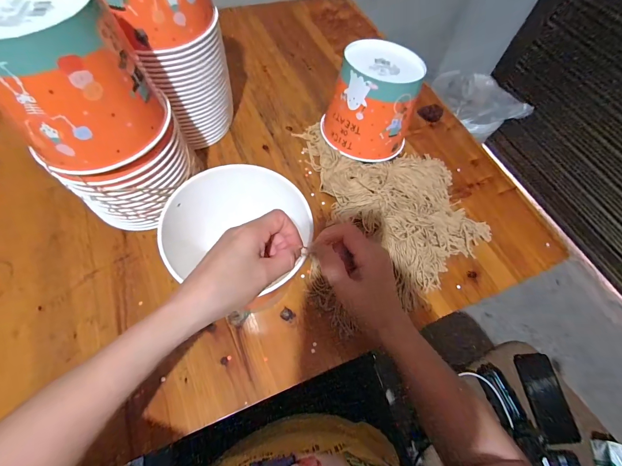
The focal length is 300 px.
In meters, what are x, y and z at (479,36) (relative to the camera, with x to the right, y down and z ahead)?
(0.615, -0.715, 1.097)

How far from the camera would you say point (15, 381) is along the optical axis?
0.366 metres

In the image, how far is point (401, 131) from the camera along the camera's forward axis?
1.675 ft

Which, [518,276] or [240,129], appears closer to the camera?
[518,276]

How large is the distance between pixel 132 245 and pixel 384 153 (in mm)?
433

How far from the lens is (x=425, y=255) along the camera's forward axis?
459 mm

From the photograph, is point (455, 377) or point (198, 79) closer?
point (455, 377)

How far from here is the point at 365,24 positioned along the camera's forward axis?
764mm

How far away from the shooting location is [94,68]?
0.927 feet

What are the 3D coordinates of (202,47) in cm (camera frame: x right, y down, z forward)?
(-15.5, -26.6, 43.3)

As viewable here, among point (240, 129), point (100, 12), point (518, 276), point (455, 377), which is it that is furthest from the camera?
point (240, 129)

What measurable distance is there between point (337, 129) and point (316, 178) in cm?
9.0

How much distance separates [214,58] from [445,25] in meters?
0.946

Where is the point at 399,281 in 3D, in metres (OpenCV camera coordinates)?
(0.129, 0.071, 0.442)

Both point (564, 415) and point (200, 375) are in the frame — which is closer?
point (200, 375)

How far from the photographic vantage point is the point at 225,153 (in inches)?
21.52

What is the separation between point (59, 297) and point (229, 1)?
0.767m

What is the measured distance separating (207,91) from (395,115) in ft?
0.986

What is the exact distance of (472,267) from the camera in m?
0.473

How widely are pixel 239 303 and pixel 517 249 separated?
46.7cm

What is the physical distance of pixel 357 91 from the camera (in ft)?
1.501

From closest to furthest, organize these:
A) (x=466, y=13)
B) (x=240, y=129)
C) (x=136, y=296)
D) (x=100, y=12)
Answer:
(x=100, y=12) → (x=136, y=296) → (x=240, y=129) → (x=466, y=13)

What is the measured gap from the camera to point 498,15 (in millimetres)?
1059
